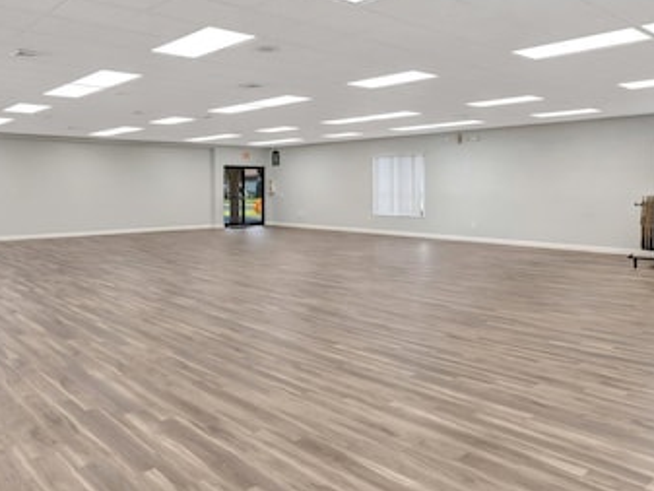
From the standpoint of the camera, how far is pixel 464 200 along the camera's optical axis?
14.2 metres

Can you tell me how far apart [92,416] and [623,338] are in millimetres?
4314

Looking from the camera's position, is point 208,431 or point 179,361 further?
point 179,361

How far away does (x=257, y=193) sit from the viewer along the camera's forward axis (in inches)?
756

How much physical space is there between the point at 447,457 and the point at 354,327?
8.55 feet

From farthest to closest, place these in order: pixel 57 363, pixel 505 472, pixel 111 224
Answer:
pixel 111 224 > pixel 57 363 > pixel 505 472

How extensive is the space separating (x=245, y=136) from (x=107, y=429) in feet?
39.9

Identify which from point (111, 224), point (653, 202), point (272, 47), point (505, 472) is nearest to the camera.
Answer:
point (505, 472)

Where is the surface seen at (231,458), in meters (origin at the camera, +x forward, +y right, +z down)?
(2.80, -0.46, 0.99)

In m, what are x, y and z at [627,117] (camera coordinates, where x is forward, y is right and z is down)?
(11.50, 5.88, -2.58)

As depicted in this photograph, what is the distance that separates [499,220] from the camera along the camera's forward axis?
44.8 feet

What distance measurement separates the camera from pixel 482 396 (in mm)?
3702

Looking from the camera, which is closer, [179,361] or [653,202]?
[179,361]

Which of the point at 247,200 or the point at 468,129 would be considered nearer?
the point at 468,129

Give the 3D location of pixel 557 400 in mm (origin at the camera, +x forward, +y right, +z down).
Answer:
(3663, 1365, 906)

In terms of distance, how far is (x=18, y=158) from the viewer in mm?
13852

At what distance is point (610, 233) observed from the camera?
471 inches

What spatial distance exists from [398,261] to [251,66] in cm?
533

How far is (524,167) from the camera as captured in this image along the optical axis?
13049 millimetres

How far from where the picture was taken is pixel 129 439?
297 cm

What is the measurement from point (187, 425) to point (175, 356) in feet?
4.36

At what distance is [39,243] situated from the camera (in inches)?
518

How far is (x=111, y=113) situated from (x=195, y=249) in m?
3.48
